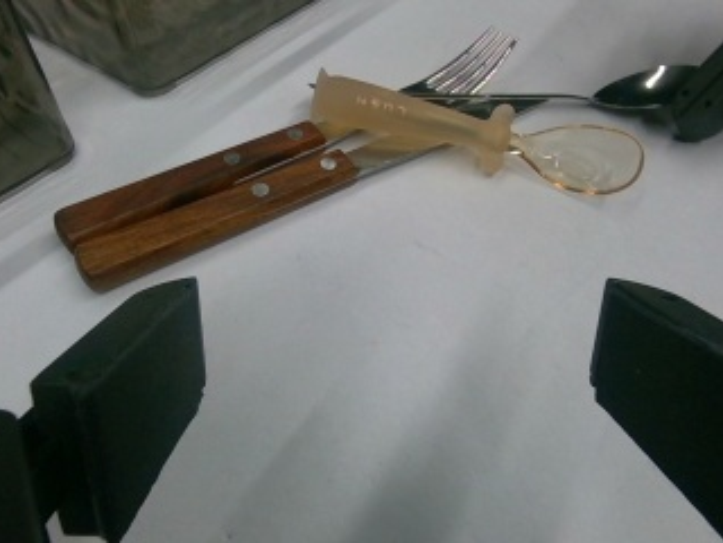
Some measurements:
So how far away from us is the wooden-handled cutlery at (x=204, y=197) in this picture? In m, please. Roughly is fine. 0.17
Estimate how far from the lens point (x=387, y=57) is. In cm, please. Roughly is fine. 24
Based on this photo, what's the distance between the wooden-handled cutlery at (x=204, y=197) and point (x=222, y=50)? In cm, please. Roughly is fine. 10
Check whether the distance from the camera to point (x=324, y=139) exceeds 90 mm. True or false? true
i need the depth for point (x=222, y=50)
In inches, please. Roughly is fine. 9
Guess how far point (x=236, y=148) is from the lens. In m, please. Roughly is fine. 0.18
